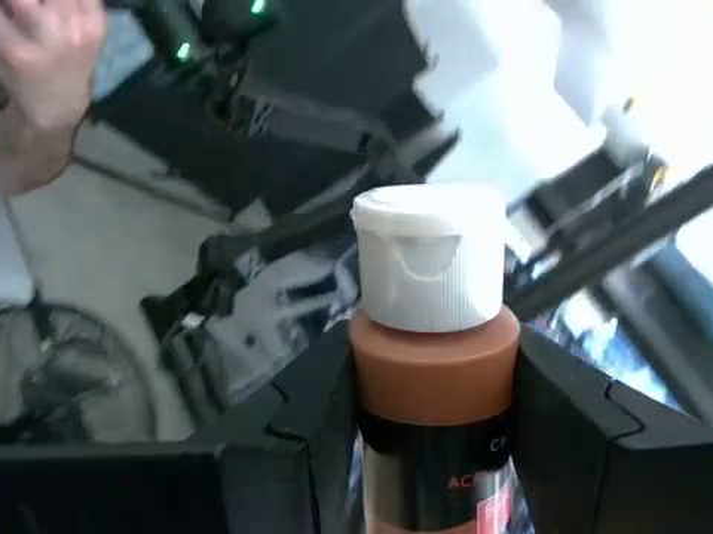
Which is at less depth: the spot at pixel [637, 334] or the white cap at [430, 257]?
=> the white cap at [430, 257]
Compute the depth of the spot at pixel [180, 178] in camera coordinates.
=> 3.2 m
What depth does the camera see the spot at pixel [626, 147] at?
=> 3.2 m
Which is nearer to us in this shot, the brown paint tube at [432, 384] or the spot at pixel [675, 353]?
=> the brown paint tube at [432, 384]
